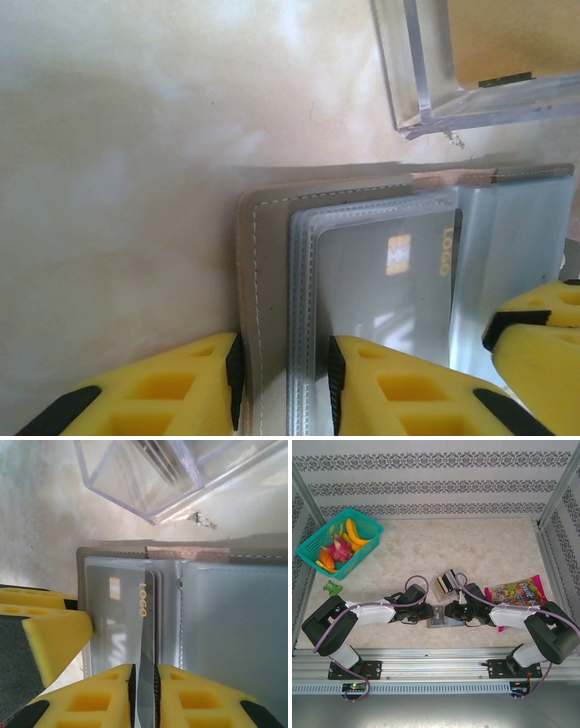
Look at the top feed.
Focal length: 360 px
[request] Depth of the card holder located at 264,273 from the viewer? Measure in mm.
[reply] 85 mm
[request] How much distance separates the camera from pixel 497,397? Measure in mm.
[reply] 61 mm
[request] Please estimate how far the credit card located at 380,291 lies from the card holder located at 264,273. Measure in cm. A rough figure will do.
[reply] 4 cm
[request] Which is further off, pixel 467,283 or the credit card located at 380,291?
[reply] Pixel 467,283
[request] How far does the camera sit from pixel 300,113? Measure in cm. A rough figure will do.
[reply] 9 cm
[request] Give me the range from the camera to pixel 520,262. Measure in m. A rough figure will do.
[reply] 0.14 m
